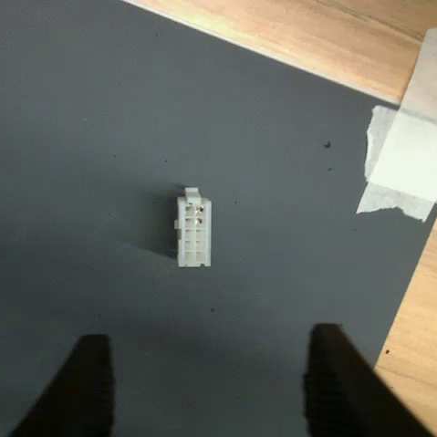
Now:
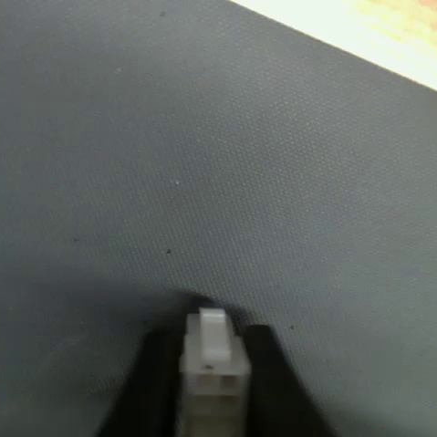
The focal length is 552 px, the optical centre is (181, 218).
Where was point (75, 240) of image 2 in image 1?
[114, 157]
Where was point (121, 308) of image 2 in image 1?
[140, 195]
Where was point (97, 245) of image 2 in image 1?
[126, 159]
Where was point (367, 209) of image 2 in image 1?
[270, 133]
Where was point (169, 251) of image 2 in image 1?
[165, 161]
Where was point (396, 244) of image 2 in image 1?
[287, 152]
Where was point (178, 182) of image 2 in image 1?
[168, 121]
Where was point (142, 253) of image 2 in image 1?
[151, 162]
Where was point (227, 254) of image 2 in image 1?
[197, 162]
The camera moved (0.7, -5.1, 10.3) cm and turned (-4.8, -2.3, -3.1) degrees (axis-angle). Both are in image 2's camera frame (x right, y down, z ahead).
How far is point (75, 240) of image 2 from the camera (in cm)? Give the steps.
Match in image 1: (114, 157)
Lens distortion: small
With the camera's turn undone = (114, 157) rotated by (4.8, 2.3, 3.1) degrees = (140, 107)
Shift in y = 107 - 240 = -133 px
Pixels from centre = 107 - 218 = -111 px
Depth = (focal length * move down - pixels from centre * move ahead) / shift = (552 * (-5.1) - (-111) * 10.3) / (-133) = (-2815.2 - (-1143.3)) / (-133) = -1671.9 / (-133) = 12.6 cm
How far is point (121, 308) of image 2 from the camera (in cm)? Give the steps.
Match in image 1: (140, 195)
Lens distortion: small
With the camera's turn undone = (140, 195) rotated by (4.8, 2.3, 3.1) degrees = (165, 147)
Shift in y = 147 - 308 = -161 px
Pixels from centre = 147 - 218 = -71 px
Depth = (focal length * move down - pixels from centre * move ahead) / shift = (552 * (-5.1) - (-71) * 10.3) / (-161) = (-2815.2 - (-731.3)) / (-161) = -2083.9 / (-161) = 12.9 cm
